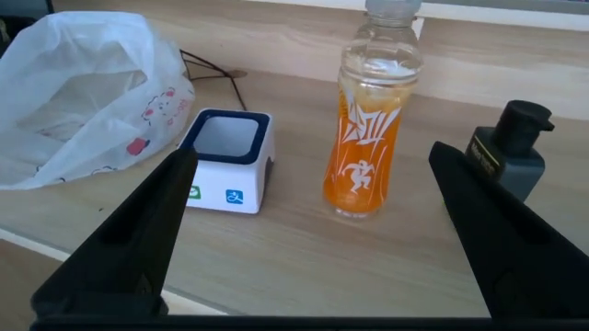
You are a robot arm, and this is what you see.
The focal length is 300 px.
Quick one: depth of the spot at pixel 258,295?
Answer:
0.252 m
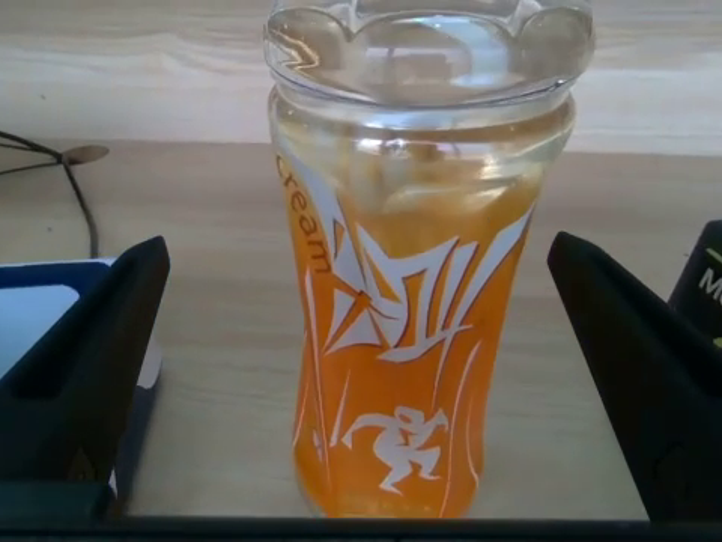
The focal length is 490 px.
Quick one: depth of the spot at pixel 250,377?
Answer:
0.240 m
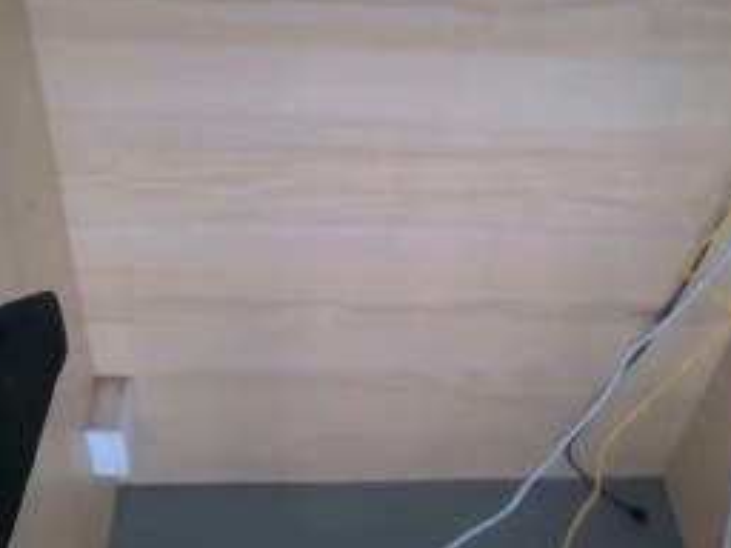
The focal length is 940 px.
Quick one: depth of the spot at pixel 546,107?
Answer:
0.834 m
